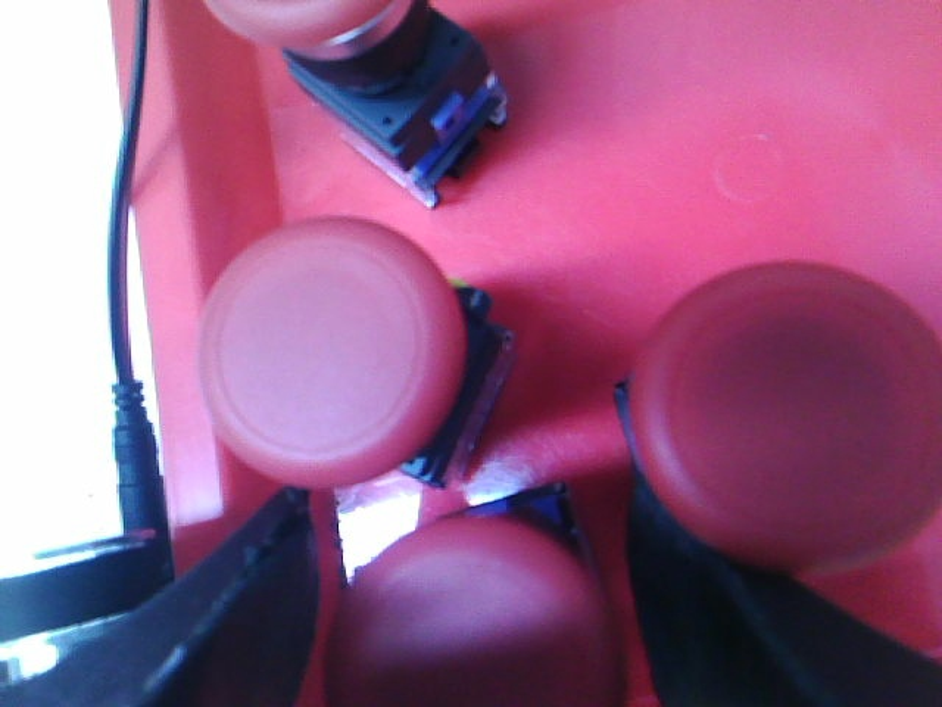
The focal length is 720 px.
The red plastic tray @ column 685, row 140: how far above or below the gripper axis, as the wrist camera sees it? 53 millimetres up
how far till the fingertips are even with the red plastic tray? about 85 millimetres
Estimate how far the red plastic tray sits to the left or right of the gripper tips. 50 millimetres right
